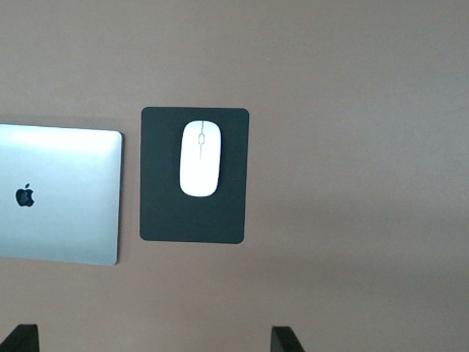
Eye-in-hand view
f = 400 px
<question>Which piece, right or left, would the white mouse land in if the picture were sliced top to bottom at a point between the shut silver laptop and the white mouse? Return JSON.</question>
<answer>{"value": "right"}</answer>
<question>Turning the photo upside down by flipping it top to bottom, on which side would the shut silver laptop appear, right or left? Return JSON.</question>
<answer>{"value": "left"}</answer>
